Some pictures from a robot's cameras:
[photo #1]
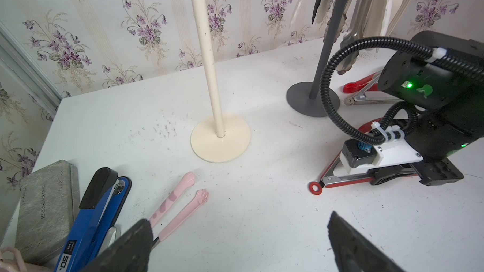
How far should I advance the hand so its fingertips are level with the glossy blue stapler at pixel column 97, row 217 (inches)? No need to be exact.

~5 inches

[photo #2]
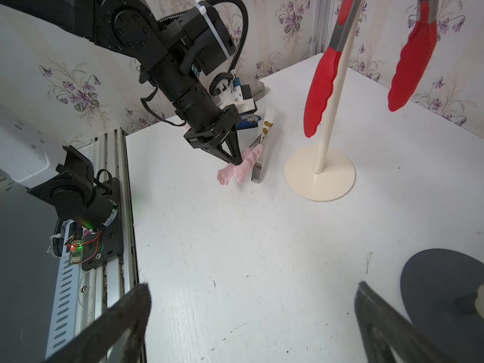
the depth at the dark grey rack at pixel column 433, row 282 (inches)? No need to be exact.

~11 inches

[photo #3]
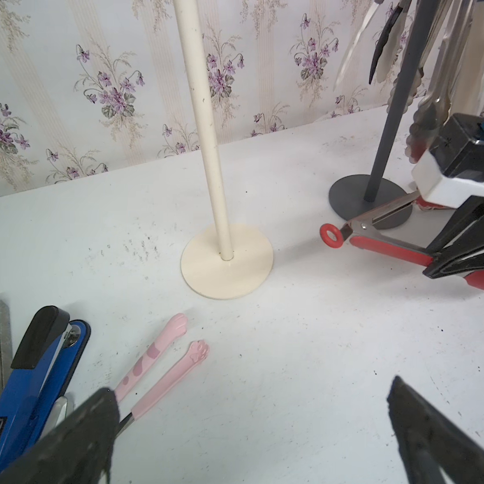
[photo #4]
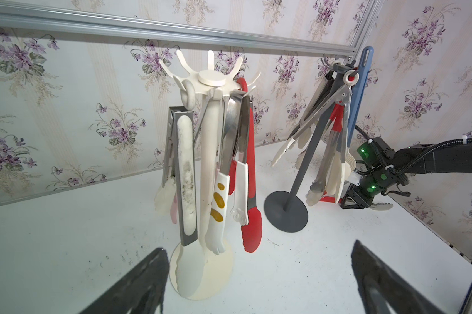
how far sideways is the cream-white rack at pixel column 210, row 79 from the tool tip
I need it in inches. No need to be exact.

Left by 2 inches

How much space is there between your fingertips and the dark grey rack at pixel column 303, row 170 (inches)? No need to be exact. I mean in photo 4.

~16 inches

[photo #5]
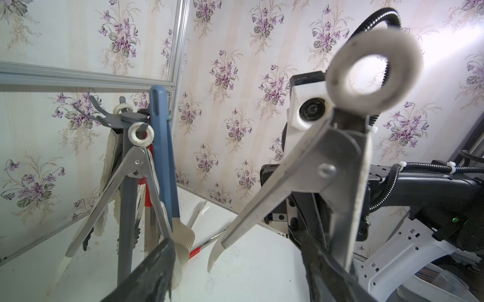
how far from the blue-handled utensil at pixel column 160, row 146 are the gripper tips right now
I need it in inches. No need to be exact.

~6 inches

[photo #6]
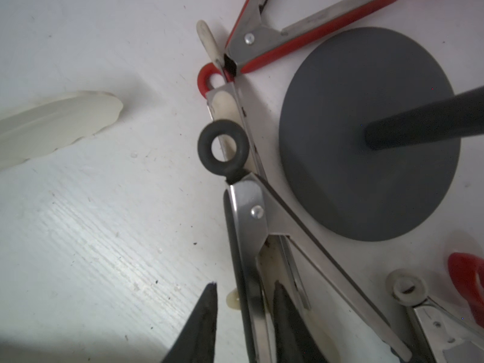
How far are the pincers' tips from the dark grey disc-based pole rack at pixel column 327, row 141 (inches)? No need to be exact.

~4 inches

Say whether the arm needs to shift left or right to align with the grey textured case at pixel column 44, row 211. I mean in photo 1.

Left

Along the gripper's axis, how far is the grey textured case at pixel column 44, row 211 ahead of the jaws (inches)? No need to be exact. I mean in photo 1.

~5 inches

